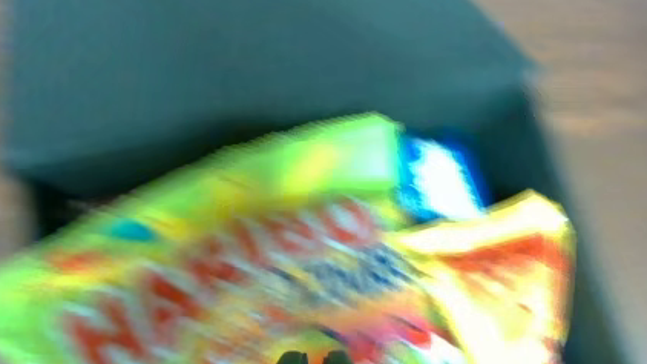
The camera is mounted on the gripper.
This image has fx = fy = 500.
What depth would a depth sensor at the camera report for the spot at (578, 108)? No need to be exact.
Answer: 0.32 metres
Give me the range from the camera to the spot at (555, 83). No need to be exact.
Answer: 0.32 metres
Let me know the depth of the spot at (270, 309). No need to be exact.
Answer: 0.16 metres
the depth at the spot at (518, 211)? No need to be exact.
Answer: 0.20 metres
